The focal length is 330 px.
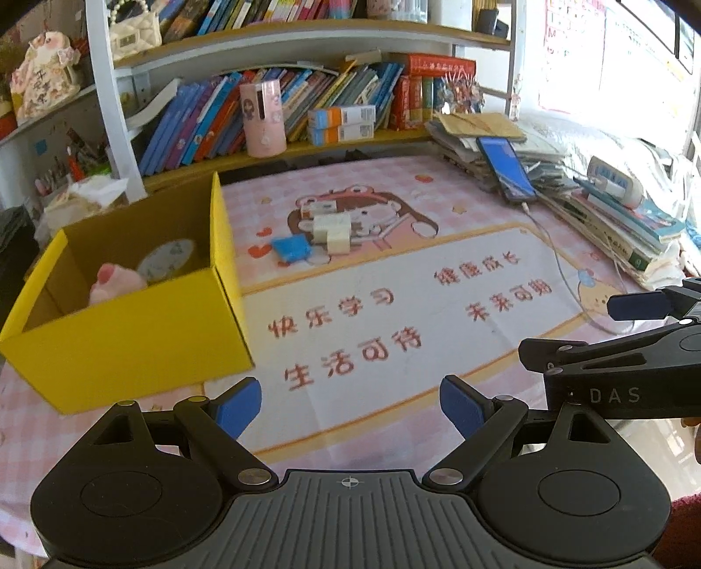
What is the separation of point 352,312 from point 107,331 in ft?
0.778

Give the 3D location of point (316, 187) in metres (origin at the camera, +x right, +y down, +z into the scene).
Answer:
(-0.065, -0.212, 0.580)

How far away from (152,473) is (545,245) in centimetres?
52.7

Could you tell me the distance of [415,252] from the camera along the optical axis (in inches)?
16.50

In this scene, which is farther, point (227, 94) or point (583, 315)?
point (227, 94)

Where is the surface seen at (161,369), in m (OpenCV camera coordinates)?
(-0.166, 0.058, 0.246)

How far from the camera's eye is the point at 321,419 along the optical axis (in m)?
0.254

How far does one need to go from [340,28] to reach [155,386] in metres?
0.770

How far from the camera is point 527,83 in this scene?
3.071 ft

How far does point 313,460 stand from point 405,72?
865mm

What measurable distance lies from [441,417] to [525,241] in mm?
328

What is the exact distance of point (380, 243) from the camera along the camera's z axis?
43.7cm

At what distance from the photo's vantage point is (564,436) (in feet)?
0.211

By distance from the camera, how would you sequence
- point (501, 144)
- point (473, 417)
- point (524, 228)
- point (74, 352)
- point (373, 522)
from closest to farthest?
point (373, 522) → point (473, 417) → point (74, 352) → point (524, 228) → point (501, 144)

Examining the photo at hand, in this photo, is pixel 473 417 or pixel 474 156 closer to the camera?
pixel 473 417

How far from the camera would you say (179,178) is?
0.596 m

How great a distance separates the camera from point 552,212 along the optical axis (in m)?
0.515

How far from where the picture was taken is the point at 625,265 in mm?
375

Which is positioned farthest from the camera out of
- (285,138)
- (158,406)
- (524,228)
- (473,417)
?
(285,138)

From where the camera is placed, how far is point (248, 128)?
1.890ft

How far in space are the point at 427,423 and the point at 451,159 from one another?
0.633 metres

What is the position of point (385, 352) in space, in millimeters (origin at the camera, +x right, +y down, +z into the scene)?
(32, 47, 303)

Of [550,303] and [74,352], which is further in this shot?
[550,303]
